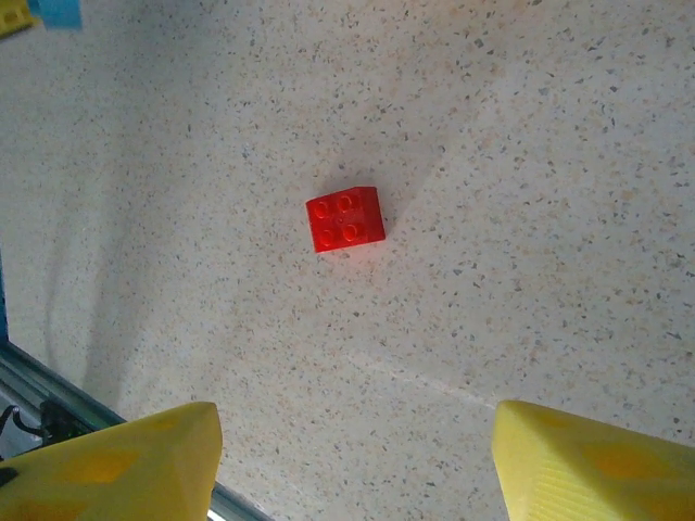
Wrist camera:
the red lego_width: 43 millimetres
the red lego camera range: 238 millimetres
